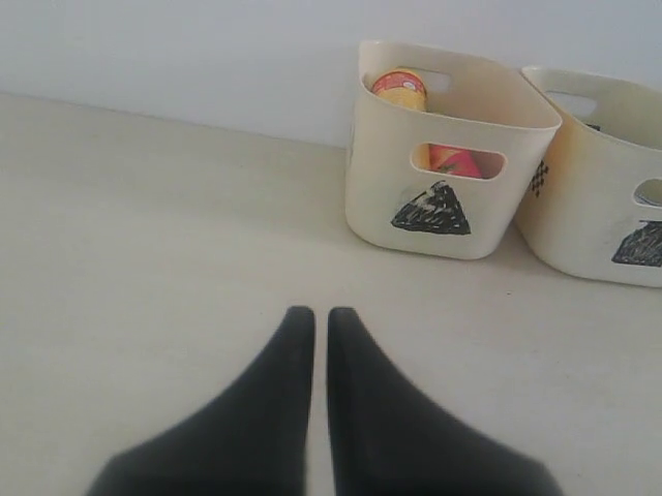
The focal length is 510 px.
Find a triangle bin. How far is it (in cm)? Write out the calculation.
Location: (383, 165)
Edges: (351, 140), (537, 167)
Span in pixels = sqrt((537 - 351)^2 + (167 - 140)^2) = 188 px
Physical span ≈ 16.5 cm
Distance from the camera = focal length * physical span / span in pixels = 510 * 16.5 / 188 = 44.8 cm
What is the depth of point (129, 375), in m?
0.329
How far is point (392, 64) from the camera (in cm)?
61.4
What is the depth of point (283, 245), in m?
0.474
